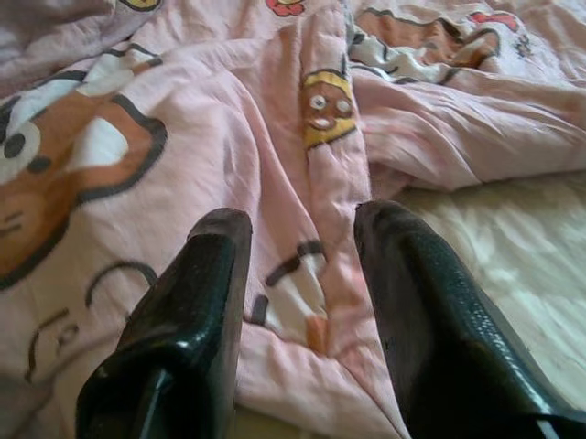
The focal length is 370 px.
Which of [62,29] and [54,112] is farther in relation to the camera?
[62,29]

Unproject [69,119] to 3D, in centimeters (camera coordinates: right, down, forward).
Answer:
(-15.2, -6.7, 24.9)

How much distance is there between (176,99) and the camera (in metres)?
0.243

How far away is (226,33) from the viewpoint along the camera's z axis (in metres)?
0.397

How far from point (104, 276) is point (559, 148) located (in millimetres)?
359

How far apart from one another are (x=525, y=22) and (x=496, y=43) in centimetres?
13.7

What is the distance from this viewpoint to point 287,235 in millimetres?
247

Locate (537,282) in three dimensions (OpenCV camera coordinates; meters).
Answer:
(0.188, 0.050, 0.274)

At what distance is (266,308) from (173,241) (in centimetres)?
8.0

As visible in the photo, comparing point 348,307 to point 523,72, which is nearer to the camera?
point 348,307

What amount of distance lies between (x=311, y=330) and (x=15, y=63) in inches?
13.45

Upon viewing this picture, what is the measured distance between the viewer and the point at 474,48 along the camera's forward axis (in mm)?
407

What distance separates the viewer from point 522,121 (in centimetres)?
30.7

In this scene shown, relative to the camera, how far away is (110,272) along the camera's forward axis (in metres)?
0.174

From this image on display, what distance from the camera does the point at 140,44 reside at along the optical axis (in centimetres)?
35.0

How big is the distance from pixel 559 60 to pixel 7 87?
0.594m

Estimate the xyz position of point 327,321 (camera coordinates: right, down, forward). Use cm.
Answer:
(2.3, 6.5, 22.4)

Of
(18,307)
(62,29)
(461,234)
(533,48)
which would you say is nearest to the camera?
(18,307)

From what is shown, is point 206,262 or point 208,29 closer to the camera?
point 206,262

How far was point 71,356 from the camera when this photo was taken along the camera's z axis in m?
0.168

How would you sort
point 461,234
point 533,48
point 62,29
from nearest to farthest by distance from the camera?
point 461,234
point 62,29
point 533,48

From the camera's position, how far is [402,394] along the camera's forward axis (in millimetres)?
72

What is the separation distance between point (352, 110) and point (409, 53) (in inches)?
6.32
